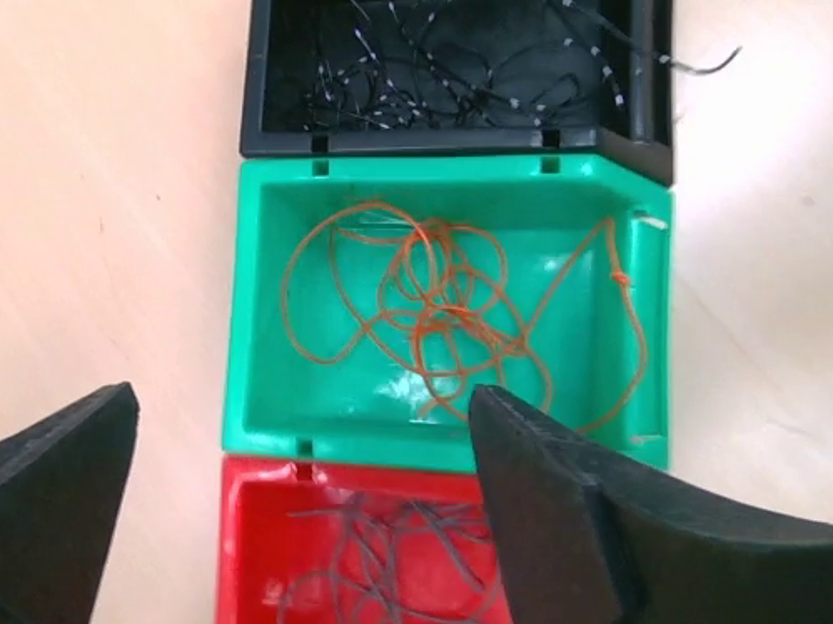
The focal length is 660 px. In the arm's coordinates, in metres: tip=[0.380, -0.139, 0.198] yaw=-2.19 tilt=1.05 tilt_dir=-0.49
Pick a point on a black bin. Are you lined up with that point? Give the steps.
Black bin: pixel (413, 34)
Where the gripper would land if lowered straight down: (399, 409)
Offset right in the picture: about 0.014 m
Offset up in the picture: about 0.189 m
Picture right, in the arm's axes = (cos(yaw), sin(yaw)) = (cos(-2.19), sin(-2.19)) = (-0.580, -0.814)
Picture up, in the arm's axes = (-sin(yaw), cos(yaw)) = (0.814, -0.580)
Move = offset right * picture right + offset up * picture up = 0.014 * (-0.580, -0.814) + 0.189 * (0.814, -0.580) = (0.146, -0.121) m
Goal = tip + move = (0.380, -0.139) + (0.146, -0.121) = (0.526, -0.260) m
Length of the move = sqrt(0.146^2 + (-0.121)^2) = 0.190 m
Lined up (within 0.02 m)? 0.190 >= 0.02, so no
